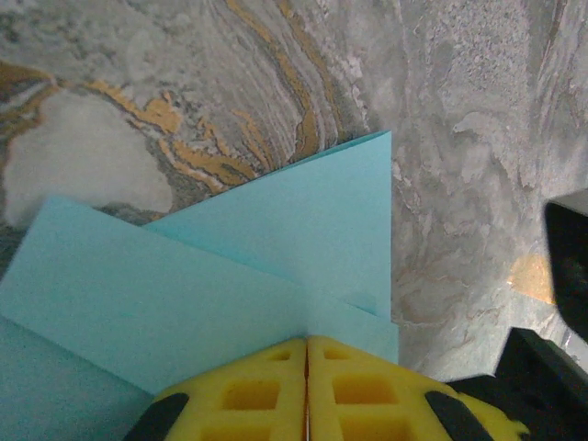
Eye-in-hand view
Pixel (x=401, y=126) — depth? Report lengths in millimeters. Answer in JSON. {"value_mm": 98}
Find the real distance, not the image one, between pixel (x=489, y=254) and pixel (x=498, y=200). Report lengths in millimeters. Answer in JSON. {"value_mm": 29}
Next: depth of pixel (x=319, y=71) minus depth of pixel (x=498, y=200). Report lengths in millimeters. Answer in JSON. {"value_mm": -96}
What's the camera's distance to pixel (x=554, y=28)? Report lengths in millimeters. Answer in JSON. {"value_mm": 162}
